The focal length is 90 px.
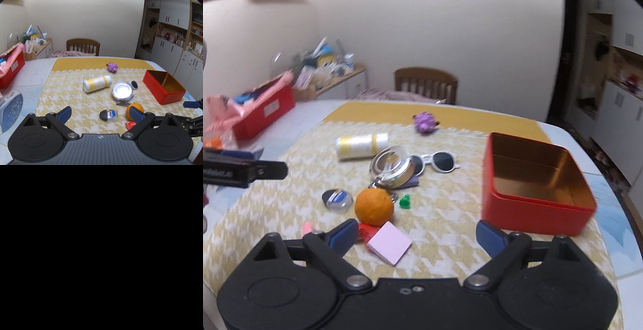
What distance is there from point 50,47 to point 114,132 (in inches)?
45.27

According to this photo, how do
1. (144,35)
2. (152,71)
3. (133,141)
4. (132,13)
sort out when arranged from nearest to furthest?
(133,141) → (152,71) → (132,13) → (144,35)

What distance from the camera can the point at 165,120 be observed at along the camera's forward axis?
2.75 inches

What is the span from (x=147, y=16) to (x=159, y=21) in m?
0.72

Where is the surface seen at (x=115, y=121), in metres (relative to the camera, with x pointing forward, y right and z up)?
(0.264, 0.045, -0.108)

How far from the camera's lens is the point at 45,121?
3.15 inches

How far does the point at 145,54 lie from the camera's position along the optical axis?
108.86 inches

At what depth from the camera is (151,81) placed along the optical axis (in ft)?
1.26

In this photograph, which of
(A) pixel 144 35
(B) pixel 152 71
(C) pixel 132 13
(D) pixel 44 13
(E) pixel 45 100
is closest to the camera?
(E) pixel 45 100

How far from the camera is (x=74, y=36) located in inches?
43.14

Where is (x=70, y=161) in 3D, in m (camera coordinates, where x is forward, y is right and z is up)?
(0.034, -0.015, -0.038)

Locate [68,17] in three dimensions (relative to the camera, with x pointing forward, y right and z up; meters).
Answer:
(0.922, -0.394, 0.832)

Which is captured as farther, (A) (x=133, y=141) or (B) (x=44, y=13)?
(B) (x=44, y=13)

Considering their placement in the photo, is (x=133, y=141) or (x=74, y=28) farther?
(x=74, y=28)

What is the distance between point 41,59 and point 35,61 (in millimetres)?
48

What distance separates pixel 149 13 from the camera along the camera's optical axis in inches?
86.82

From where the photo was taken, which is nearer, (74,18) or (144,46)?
(74,18)

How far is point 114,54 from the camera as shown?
139.2 cm

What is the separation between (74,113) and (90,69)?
0.28 metres

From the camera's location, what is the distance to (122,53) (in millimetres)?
1418

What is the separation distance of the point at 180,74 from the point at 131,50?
1375 millimetres

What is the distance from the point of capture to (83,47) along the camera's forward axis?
1.17 meters

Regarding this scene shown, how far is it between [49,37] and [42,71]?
2.796ft
